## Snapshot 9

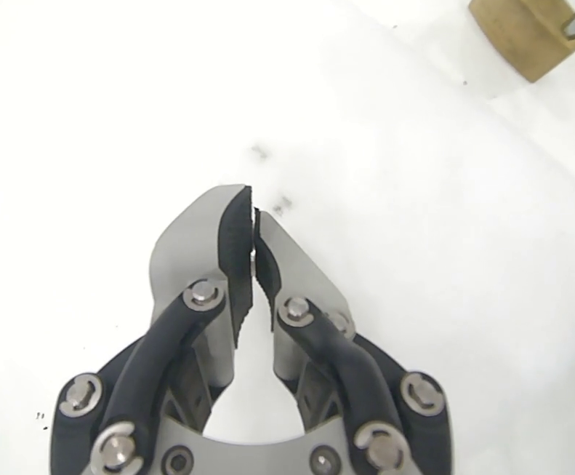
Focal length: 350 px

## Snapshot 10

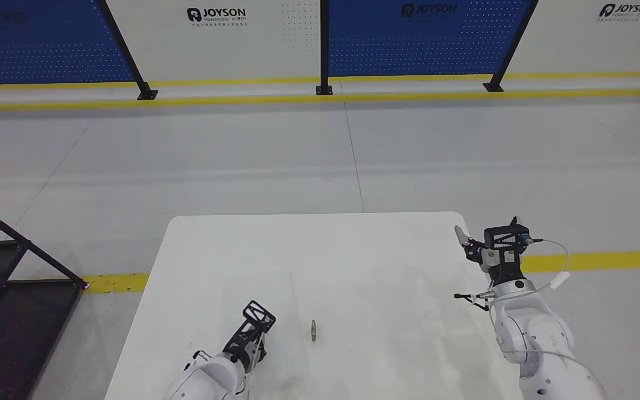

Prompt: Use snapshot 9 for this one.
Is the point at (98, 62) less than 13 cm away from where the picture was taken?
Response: Nope.

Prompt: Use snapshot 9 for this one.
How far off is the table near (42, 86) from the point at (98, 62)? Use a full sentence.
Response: Between the point at (98, 62) and the table near (42, 86), the distance is 4.0 cm.

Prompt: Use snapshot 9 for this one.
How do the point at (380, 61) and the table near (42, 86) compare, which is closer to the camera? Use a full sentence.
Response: When the point at (380, 61) and the table near (42, 86) are compared by distance to the camera, the closer is the point at (380, 61).

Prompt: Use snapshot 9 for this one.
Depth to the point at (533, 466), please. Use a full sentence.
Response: The range from the camera to the point at (533, 466) is 15.6 cm.

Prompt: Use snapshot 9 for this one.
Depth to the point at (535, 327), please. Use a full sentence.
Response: The point at (535, 327) appears at a camera distance of 15.4 cm.

